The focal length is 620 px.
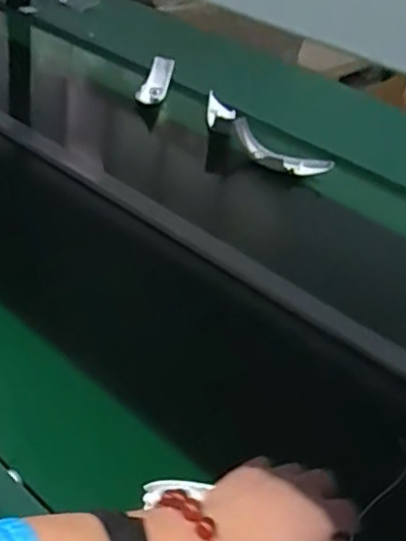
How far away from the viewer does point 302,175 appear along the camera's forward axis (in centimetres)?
107.3

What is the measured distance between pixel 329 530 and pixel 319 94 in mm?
1440

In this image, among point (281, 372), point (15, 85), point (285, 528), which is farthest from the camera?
point (15, 85)

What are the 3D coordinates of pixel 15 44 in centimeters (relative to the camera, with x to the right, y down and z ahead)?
(-43.8, -52.1, 148.2)

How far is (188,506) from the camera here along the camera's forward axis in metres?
0.376

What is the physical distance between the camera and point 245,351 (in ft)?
4.622

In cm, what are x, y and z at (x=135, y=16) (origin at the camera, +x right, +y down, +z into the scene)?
(-17.8, -64.6, 167.2)

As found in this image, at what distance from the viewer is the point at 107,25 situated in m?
1.657

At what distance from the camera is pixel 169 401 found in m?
1.448

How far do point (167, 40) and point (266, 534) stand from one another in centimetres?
154.9

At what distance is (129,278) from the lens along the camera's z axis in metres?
1.627

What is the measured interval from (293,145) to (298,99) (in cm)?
62.3

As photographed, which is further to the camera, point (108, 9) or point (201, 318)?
point (108, 9)

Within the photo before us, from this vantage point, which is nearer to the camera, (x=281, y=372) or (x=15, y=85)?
(x=281, y=372)

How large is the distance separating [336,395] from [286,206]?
0.423 m

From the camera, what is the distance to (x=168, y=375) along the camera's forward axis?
4.778 ft

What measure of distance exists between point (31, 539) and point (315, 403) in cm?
108.4

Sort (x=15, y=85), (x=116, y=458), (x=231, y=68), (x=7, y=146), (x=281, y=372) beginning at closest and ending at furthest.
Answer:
(x=116, y=458) → (x=281, y=372) → (x=15, y=85) → (x=231, y=68) → (x=7, y=146)

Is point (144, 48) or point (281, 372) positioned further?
point (144, 48)

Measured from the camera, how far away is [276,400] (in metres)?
1.356

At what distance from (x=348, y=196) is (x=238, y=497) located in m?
0.736

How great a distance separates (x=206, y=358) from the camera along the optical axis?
1.446 meters

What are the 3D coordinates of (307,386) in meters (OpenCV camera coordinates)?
(0.227, 0.255, 1.342)
